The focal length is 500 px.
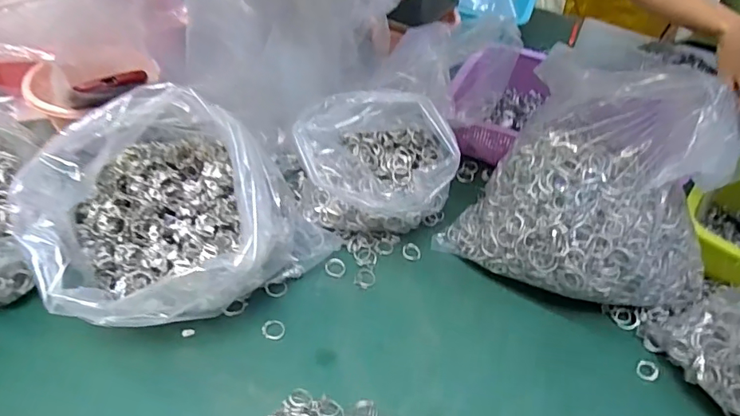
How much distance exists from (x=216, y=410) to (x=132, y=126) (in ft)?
0.813

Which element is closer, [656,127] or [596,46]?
[656,127]

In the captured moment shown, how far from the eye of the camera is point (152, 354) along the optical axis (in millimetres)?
449

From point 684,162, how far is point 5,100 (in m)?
0.758

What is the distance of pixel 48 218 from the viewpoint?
0.390m

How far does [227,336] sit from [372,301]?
14.6cm

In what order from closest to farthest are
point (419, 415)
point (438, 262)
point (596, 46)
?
point (419, 415), point (438, 262), point (596, 46)

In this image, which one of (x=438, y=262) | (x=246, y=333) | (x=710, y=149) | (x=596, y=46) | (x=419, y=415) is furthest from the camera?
(x=596, y=46)

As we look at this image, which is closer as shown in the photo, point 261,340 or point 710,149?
point 710,149

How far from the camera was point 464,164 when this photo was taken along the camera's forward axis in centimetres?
67.3

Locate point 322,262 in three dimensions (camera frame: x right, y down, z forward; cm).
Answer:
(-5.1, 5.8, 53.1)

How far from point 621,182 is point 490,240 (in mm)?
134

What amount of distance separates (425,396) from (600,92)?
30.3cm

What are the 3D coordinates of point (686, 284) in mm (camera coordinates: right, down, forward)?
(311, 76, 487)

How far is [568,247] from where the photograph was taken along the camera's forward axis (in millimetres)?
441

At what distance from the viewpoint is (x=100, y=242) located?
1.465 feet

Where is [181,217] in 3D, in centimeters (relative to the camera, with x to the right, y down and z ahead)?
(-17.8, 0.9, 46.8)

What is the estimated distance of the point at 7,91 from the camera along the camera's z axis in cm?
63.0

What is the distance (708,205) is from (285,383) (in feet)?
1.867

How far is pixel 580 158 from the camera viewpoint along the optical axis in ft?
1.454

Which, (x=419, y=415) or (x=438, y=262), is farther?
(x=438, y=262)

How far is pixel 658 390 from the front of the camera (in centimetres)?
46.3

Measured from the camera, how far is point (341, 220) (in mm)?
537
